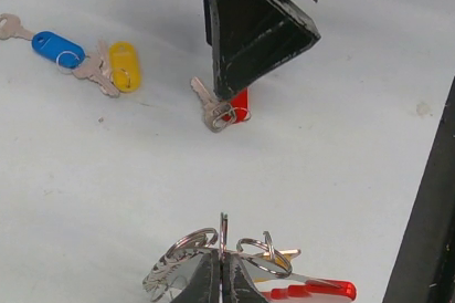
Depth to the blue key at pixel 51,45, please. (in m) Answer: 0.352 m.
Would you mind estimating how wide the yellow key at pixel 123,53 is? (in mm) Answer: 21 mm.
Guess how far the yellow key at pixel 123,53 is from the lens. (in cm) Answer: 35.0 cm.
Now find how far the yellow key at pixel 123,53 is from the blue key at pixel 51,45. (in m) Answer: 0.060 m.
